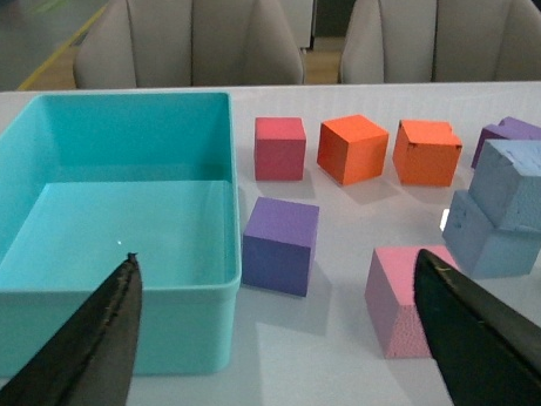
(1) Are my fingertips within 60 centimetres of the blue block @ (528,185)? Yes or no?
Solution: Yes.
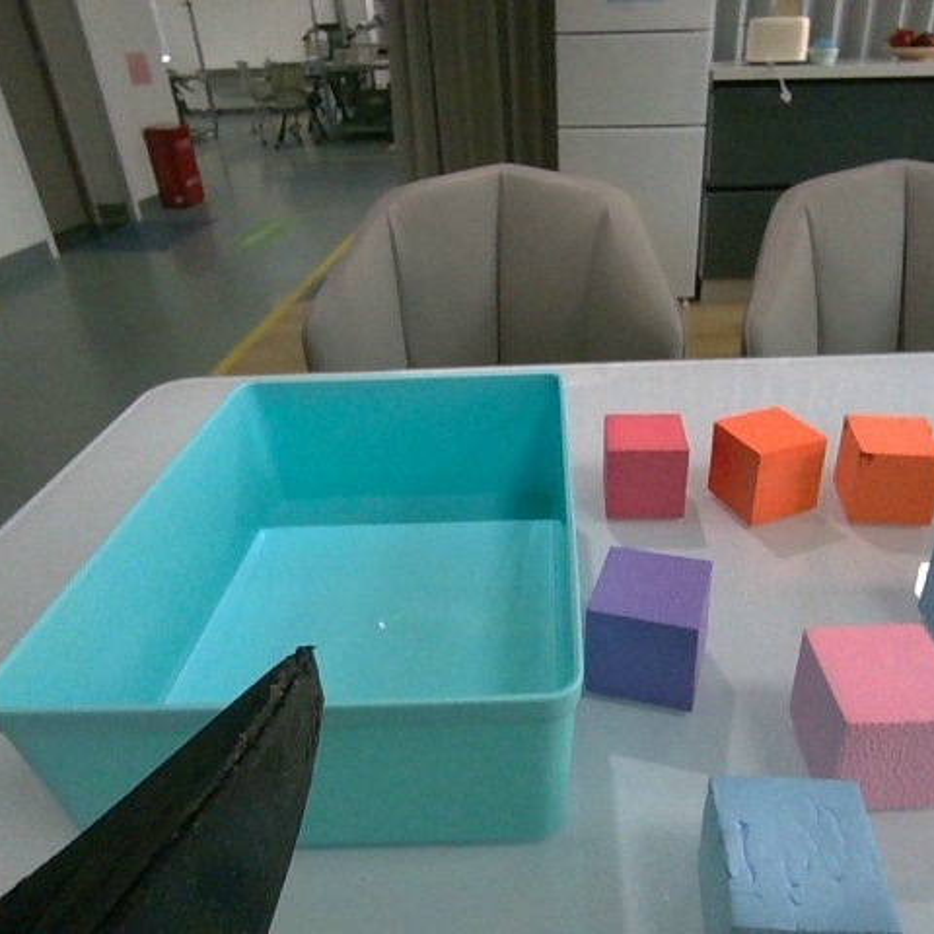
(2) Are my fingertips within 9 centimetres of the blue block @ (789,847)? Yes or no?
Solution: No.
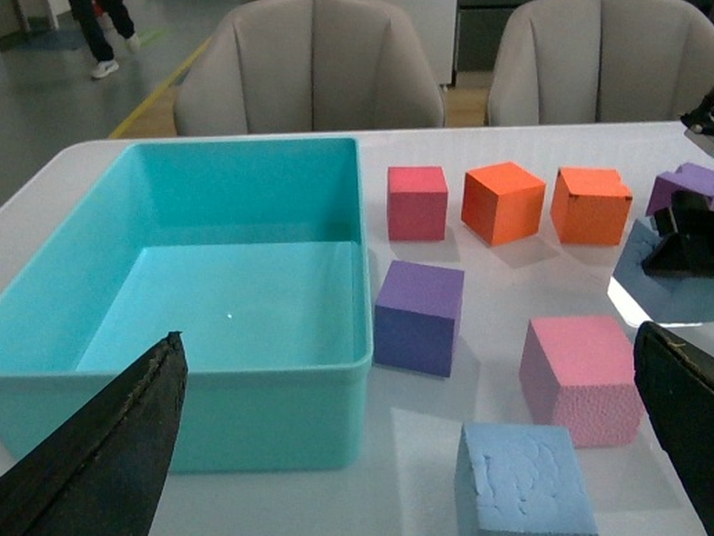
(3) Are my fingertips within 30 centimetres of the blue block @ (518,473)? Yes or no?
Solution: Yes.
